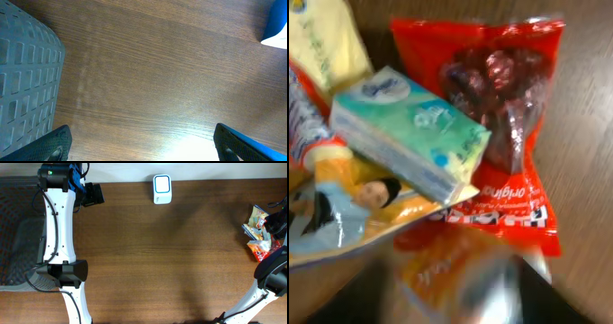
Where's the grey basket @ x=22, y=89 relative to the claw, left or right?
Left

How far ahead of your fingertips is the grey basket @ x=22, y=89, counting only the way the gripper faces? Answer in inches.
3.9 inches

